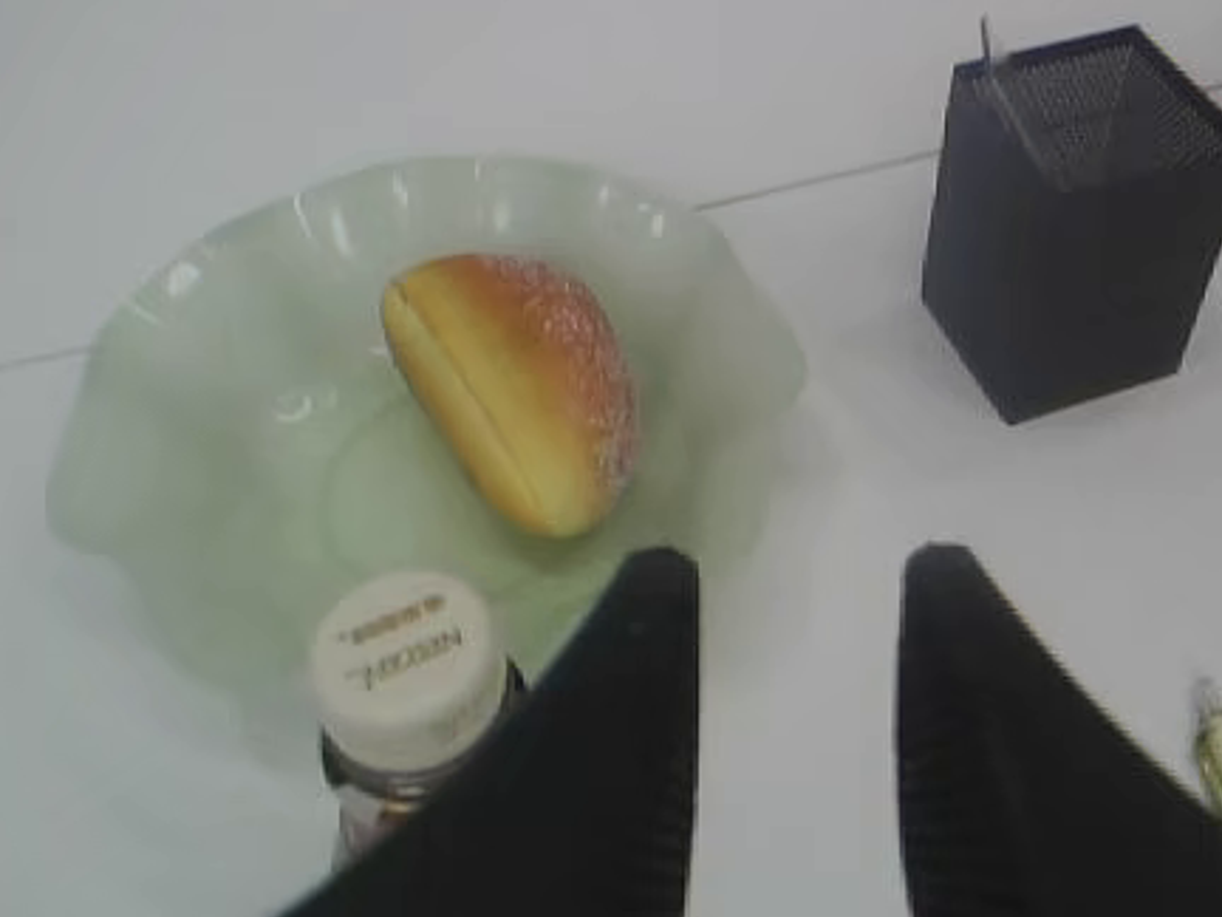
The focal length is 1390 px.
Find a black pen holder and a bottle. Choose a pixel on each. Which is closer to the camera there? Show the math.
Black pen holder: pixel (1093, 171), depth ≈ 41.7 cm
Bottle: pixel (414, 680), depth ≈ 23.5 cm
Compare the depths: 23.5 < 41.7
Closer to the camera: bottle
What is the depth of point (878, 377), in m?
0.503
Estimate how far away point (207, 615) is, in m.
0.391
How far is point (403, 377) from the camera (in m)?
0.458
